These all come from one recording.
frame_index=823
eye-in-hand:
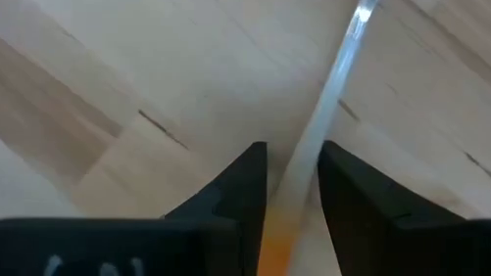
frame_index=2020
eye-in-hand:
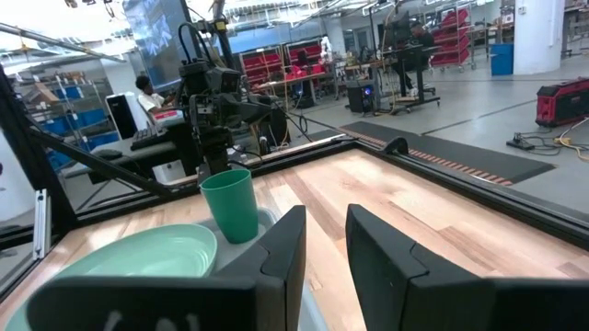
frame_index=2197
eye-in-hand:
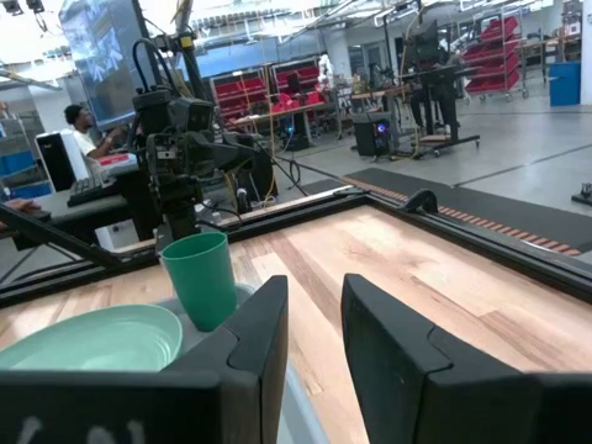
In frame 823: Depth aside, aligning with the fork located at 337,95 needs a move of 0.015 m right and 0.020 m up.
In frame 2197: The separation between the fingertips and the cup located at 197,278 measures 0.365 m.
